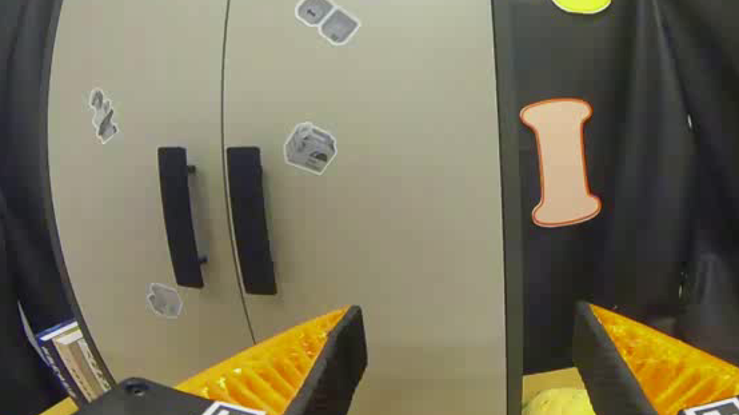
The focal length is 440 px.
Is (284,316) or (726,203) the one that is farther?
(726,203)

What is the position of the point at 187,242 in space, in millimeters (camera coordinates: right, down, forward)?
(-166, 41, 368)

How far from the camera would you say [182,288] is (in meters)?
0.41

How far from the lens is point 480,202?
0.35 meters

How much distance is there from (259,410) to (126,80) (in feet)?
1.36

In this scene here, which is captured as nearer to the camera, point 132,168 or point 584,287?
point 132,168

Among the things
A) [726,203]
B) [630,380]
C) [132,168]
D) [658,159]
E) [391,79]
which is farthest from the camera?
[658,159]

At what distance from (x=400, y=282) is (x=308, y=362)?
0.26m

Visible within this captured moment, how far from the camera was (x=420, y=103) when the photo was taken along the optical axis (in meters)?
0.34

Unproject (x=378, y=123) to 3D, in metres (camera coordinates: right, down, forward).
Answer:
(0.006, -0.078, 0.349)

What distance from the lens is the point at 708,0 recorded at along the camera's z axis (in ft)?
1.63

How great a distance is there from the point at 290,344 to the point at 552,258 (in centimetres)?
85.1

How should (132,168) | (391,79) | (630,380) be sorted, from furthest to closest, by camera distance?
(132,168)
(391,79)
(630,380)

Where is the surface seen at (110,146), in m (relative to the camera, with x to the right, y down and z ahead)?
(-0.280, -0.056, 0.395)

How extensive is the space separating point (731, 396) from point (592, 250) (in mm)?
894

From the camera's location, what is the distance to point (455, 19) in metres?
0.32

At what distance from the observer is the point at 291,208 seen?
1.227 feet

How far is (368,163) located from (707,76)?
2.216 ft

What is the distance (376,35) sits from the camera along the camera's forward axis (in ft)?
1.10

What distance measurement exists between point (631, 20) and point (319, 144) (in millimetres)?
840

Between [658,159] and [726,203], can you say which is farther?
[658,159]

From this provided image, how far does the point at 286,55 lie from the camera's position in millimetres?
350

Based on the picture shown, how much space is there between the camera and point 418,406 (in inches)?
15.72
